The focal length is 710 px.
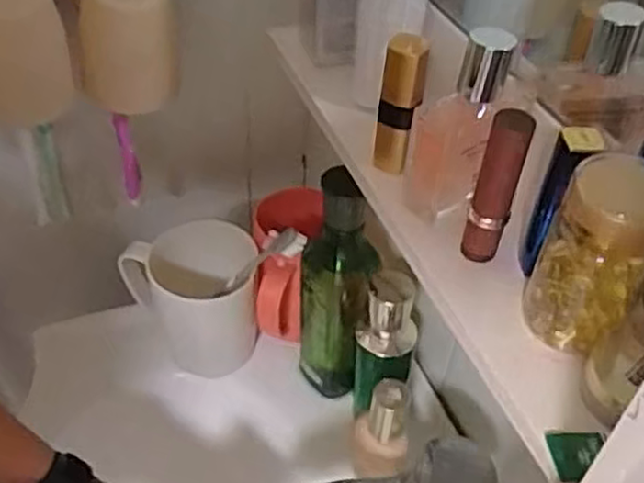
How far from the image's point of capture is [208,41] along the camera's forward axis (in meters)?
0.705

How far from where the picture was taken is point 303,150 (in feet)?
2.575

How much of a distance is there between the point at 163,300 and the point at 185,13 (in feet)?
0.926

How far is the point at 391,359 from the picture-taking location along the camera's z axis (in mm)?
516

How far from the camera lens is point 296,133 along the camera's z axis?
0.772 m

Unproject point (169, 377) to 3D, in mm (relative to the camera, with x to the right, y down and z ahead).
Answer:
(-135, 121, 625)

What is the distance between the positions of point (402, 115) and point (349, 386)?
11.58 inches

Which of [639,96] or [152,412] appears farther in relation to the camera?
[152,412]

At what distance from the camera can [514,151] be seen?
327 mm

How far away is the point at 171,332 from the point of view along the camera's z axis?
626 millimetres

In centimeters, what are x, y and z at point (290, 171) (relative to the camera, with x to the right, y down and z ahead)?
(-3.6, -8.1, 81.0)

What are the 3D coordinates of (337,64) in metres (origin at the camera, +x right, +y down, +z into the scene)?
(0.011, -0.124, 0.495)

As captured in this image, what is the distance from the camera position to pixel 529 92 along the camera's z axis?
373 millimetres

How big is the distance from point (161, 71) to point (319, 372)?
0.278 meters

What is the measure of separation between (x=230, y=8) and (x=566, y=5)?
12.45 inches

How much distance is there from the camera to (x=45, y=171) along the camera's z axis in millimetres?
585

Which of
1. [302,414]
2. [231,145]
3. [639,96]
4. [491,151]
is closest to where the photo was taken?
[491,151]

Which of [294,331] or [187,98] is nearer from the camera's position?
[294,331]

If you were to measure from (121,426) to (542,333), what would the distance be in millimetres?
420

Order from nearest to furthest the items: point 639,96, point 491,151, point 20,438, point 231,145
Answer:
point 491,151, point 639,96, point 20,438, point 231,145

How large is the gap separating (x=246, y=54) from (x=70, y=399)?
36.8cm

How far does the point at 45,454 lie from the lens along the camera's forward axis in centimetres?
45.3

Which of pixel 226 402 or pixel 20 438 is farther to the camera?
pixel 226 402
